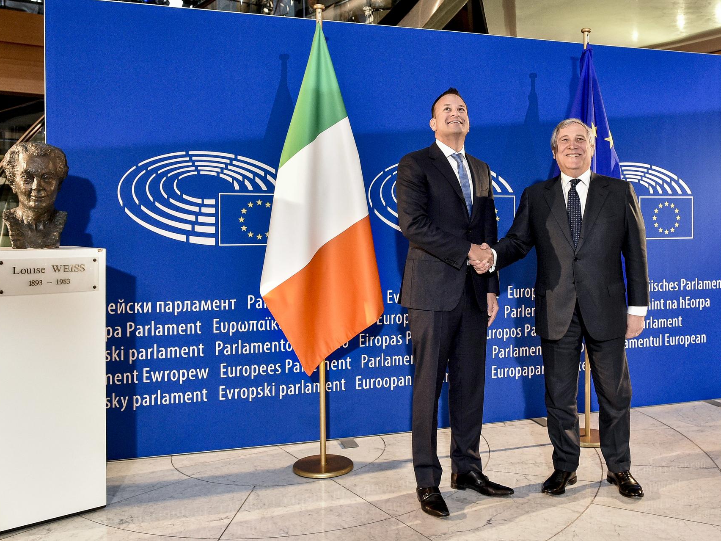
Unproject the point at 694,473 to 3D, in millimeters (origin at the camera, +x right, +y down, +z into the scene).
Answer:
(1584, 964, 2939)

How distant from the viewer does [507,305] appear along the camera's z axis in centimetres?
376

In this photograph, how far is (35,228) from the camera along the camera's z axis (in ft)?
8.37

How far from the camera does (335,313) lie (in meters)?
3.06

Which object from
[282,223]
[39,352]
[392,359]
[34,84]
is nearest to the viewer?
[39,352]

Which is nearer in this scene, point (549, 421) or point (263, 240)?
point (549, 421)

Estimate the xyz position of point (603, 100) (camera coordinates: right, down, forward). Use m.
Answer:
(1.54, -1.08, 3.92)

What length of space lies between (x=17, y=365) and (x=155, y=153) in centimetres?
128

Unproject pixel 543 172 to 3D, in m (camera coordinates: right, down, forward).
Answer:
(1.13, -0.61, 3.82)

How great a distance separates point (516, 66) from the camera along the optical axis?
3744mm

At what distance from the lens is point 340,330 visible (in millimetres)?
3060

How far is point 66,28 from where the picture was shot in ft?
9.88

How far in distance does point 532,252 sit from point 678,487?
5.10 feet

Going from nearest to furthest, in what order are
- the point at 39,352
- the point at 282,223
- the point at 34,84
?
the point at 39,352, the point at 282,223, the point at 34,84

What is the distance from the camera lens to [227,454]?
3.29m

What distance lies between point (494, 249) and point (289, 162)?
1.07 m

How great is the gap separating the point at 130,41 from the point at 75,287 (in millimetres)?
1370

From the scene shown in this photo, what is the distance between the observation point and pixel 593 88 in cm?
356

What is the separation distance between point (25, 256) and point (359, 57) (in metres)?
2.04

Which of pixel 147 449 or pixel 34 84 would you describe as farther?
pixel 34 84

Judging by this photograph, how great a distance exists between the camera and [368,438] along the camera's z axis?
11.6 ft

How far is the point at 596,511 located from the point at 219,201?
2297 mm

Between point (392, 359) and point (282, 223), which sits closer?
point (282, 223)
